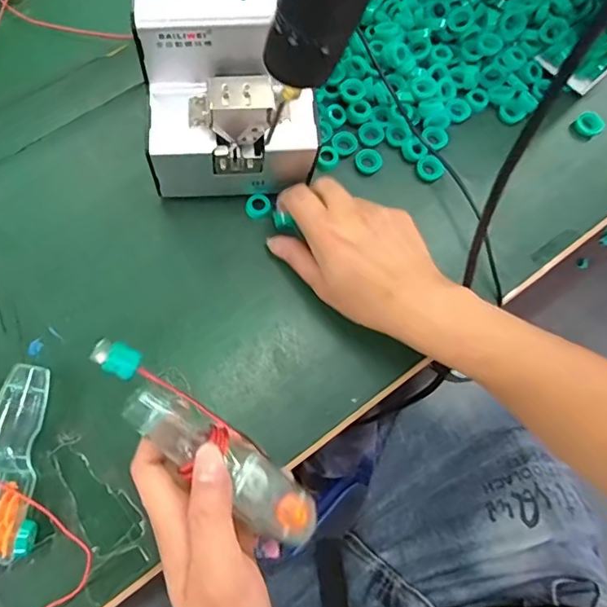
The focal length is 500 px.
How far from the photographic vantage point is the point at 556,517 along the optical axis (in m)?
0.517

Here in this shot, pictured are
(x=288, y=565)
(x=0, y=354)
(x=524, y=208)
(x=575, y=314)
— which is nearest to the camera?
(x=0, y=354)

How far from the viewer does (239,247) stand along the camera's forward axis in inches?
16.39

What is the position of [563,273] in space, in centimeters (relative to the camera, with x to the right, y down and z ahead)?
(57.0, -7.7, 124.2)

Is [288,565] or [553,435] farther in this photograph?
[288,565]

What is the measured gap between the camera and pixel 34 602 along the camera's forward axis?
1.090 feet

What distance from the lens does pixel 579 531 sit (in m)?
0.524

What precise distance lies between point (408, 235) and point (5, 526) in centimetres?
33.3

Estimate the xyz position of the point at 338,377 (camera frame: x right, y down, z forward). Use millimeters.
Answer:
(23, 54, 397)

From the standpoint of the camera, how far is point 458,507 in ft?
1.749

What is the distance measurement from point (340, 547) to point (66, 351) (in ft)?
1.094

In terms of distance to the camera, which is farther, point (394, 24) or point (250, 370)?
point (394, 24)

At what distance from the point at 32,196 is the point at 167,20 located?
7.92 inches

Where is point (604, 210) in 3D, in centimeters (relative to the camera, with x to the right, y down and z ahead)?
(24.6, -8.1, 46.2)

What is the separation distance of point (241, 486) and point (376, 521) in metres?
0.303

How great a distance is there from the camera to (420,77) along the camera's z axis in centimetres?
45.9

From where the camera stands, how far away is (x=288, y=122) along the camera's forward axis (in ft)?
1.179

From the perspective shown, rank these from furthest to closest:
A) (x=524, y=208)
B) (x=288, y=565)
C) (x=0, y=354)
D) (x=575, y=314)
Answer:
(x=575, y=314) → (x=288, y=565) → (x=524, y=208) → (x=0, y=354)

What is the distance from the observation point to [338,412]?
0.387m

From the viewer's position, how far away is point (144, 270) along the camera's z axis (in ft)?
1.324

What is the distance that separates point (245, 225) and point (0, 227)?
20.8 cm

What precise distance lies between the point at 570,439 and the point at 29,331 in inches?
15.45

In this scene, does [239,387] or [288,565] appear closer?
[239,387]
